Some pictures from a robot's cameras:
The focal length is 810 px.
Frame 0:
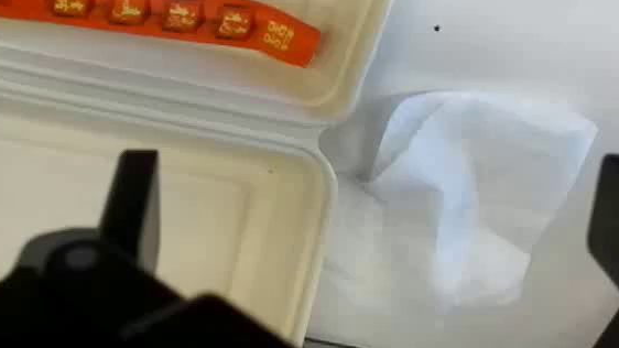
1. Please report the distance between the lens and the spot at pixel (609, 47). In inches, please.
16.9 in
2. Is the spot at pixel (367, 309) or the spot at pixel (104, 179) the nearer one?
The spot at pixel (104, 179)
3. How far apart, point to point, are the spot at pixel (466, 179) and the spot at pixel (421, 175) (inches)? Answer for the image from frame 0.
1.1 in
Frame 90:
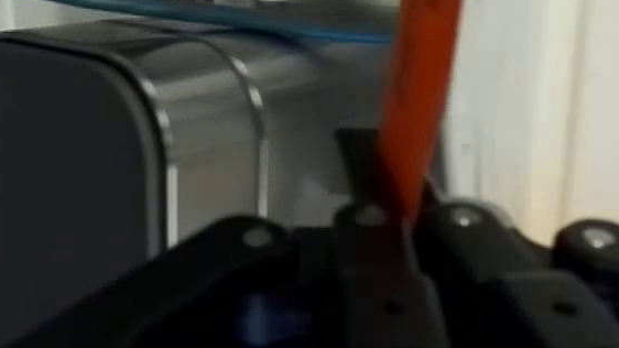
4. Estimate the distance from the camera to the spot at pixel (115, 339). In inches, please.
3.8 in
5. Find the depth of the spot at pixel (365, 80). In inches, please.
13.4 in
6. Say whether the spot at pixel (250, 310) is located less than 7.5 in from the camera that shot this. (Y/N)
Y
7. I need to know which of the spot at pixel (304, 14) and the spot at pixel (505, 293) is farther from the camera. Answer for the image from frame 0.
The spot at pixel (505, 293)
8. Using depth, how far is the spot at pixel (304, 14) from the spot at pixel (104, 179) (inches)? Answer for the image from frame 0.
5.8 in
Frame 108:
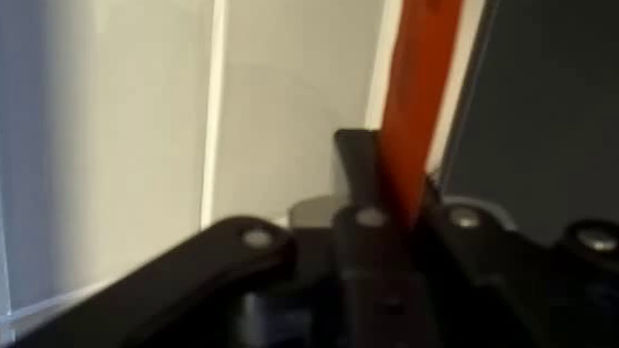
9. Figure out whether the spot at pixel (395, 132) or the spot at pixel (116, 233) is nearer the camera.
The spot at pixel (395, 132)
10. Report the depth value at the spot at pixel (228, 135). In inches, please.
15.6 in
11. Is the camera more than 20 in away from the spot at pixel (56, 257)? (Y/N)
N
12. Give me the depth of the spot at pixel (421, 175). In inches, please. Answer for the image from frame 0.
18.4 in
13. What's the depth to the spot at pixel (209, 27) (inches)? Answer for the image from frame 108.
14.0 in
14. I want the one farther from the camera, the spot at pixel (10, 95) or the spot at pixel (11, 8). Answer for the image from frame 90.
The spot at pixel (11, 8)
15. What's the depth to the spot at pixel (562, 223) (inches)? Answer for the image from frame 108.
8.9 in
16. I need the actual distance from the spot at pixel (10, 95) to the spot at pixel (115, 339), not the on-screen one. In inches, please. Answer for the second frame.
8.8 in
